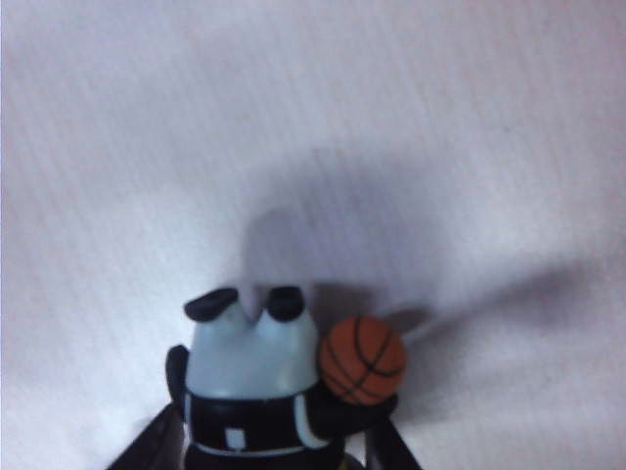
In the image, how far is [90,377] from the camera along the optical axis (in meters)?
0.114

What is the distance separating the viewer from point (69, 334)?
110 mm

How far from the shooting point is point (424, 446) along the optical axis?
0.353 feet

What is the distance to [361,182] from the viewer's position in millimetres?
87

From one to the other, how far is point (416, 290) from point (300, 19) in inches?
2.23

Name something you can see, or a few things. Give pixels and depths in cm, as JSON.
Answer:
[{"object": "light-blue doll", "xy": [248, 377], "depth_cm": 7.8}]

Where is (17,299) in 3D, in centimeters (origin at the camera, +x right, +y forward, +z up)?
(-7.3, 10.8, -1.6)

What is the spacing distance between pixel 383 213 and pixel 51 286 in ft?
0.261

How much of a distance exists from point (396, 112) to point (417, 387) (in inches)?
2.42

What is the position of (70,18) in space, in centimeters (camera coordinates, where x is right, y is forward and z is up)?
(-4.6, 8.3, 4.0)

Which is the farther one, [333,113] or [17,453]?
[17,453]

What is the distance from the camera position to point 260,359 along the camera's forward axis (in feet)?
0.259

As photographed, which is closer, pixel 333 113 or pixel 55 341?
pixel 333 113

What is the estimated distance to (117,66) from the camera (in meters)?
0.085

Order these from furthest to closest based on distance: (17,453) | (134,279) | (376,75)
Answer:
(17,453) → (134,279) → (376,75)

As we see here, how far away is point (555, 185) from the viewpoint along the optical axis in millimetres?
82

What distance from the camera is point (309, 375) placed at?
8.0 cm

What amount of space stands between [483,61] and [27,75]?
0.283ft
